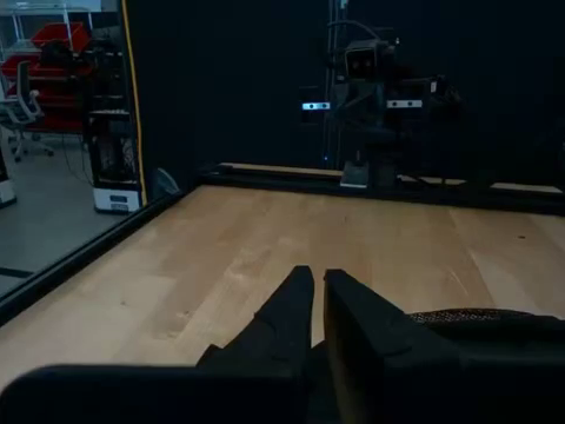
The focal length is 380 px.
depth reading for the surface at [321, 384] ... 0.311 m
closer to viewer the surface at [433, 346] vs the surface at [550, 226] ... the surface at [433, 346]
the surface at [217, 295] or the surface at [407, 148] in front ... the surface at [217, 295]
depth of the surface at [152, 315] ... 0.394 m
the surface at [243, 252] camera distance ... 0.518 m
